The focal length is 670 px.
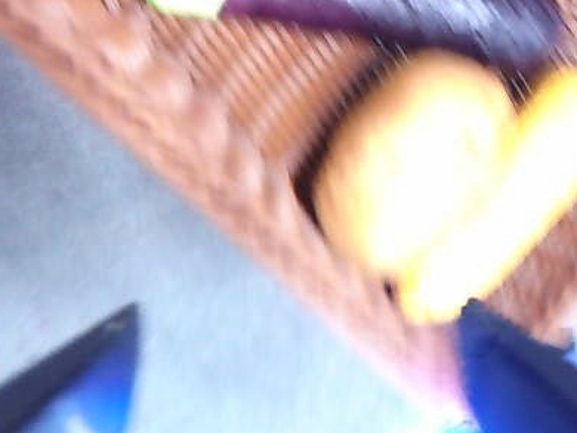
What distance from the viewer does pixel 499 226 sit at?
11.60 inches

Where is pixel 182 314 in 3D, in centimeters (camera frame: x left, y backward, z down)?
(4.9, -31.5, 4.5)

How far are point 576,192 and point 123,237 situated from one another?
0.722 feet

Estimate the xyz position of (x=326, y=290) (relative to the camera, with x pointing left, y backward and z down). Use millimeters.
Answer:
(-15, -267, 29)

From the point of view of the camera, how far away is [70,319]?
300mm

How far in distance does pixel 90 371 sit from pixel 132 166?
0.24 metres

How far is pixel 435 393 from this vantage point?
0.29 metres

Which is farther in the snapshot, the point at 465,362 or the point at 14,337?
the point at 14,337

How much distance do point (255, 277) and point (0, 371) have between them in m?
0.12

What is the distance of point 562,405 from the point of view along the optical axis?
7.5cm

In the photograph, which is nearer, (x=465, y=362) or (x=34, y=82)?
(x=465, y=362)

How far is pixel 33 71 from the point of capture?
1.026 feet

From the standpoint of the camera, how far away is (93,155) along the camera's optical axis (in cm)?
31.4

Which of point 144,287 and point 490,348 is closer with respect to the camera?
point 490,348

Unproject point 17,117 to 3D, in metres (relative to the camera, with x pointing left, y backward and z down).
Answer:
(0.123, -0.306, -0.045)

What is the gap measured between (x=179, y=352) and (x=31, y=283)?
0.07 meters

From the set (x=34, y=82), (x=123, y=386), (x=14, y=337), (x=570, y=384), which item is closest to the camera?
(x=570, y=384)

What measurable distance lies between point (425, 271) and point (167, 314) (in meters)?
0.12

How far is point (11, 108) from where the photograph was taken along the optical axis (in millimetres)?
306

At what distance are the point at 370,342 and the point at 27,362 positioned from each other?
0.14 m

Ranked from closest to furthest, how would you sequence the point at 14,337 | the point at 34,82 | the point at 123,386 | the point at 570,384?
the point at 570,384 < the point at 123,386 < the point at 14,337 < the point at 34,82

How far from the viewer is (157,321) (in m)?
0.31

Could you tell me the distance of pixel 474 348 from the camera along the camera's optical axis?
3.86 inches
